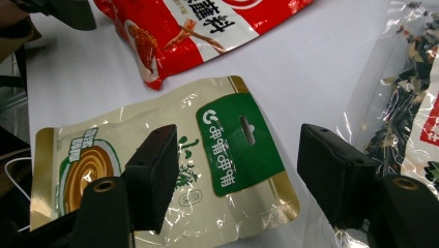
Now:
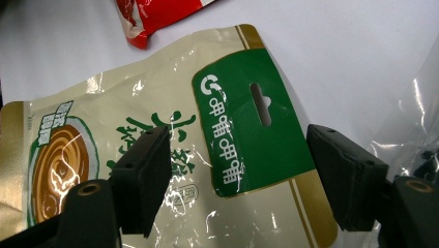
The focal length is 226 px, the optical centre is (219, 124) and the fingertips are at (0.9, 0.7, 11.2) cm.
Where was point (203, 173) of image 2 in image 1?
[205, 181]
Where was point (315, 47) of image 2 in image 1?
[284, 92]
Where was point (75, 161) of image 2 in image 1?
[102, 174]
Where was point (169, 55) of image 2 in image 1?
[177, 95]
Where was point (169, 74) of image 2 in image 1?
[177, 109]
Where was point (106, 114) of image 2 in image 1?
[127, 137]
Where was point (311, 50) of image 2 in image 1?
[281, 94]
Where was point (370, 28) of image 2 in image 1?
[319, 81]
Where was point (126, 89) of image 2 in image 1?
[143, 119]
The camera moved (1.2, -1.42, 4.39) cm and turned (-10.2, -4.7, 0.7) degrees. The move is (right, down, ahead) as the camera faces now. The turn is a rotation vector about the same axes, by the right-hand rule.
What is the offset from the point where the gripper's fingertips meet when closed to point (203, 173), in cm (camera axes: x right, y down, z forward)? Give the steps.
Same point in image 1: (205, 181)
Lens distortion: small
Without the rotation = (205, 181) rotated by (10.2, 4.7, -0.7) degrees = (224, 140)
Disparity in y = 140 − 173 = -33 px
Pixels from centre = 140 − 124 = 16 px
Depth = (focal length × move down − pixels from centre × move ahead) / disparity = (226 × (-1.42) − 16 × 4.39) / (-33) = (-320.92 − 70.24) / (-33) = -391.16 / (-33) = 11.9 cm
Right of the camera = (x − centre x) × depth / focal length = (203 − 219) × 11.9 / 226 = -0.8 cm
Down from the camera = (y − centre y) × depth / focal length = (173 − 124) × 11.9 / 226 = 2.6 cm
From the fingertips = (right, down, depth) − fingertips = (-0.8, 2.6, 11.9) − (0.9, 0.7, 11.2) = (-1.7, 1.9, 0.7) cm
If I closed now, would that point be between the fingertips? no
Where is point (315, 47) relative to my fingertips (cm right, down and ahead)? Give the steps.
Same point in image 1: (284, 92)
Lens distortion: small
Without the rotation = (284, 92) rotated by (10.2, 4.7, -0.7) degrees = (307, 47)
Disparity in x = 307 − 315 = -8 px, too small to triangulate
Estimated depth ≈ 12.7 cm
Right of the camera = (x − centre x) × depth / focal length = (315 − 219) × 12.7 / 226 = 5.4 cm
Down from the camera = (y − centre y) × depth / focal length = (47 − 124) × 12.7 / 226 = -4.3 cm
From the fingertips = (right, down, depth) − fingertips = (5.4, -4.3, 12.7) − (0.9, 0.7, 11.2) = (4.5, -5.0, 1.5) cm
If I closed now, would that point be between the fingertips? no
